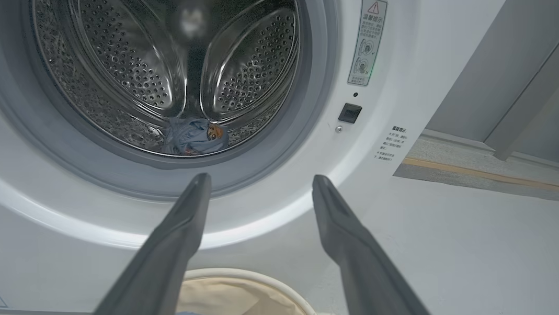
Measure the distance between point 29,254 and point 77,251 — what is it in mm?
64

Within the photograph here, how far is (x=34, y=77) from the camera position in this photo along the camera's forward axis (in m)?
0.246

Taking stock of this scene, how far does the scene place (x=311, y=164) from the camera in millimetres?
344

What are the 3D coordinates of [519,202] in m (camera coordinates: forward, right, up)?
(1.386, 1.302, -0.243)

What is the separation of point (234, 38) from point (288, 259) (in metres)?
0.449

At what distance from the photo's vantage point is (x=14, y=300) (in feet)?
1.246

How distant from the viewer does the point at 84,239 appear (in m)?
0.323

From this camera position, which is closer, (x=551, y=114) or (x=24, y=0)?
(x=24, y=0)

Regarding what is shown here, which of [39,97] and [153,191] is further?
[153,191]

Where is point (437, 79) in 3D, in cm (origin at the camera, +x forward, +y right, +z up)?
(28.2, 17.3, 8.5)

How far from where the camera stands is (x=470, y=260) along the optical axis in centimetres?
91.5

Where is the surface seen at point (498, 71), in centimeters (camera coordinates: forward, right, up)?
(136.7, 118.2, 46.4)

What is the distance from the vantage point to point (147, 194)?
323 millimetres

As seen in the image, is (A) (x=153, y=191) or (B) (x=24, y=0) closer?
(B) (x=24, y=0)

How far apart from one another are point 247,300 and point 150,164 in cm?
26.9

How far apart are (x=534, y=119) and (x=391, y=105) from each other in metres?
1.760

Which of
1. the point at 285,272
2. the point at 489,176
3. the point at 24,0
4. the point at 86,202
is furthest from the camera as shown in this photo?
the point at 489,176

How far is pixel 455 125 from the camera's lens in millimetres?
1542

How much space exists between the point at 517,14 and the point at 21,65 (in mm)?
1785

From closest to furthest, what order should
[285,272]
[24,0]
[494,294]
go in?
[24,0] < [285,272] < [494,294]

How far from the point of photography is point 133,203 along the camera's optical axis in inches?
12.97

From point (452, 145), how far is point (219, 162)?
5.273 feet

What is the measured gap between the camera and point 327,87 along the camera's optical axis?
277 mm
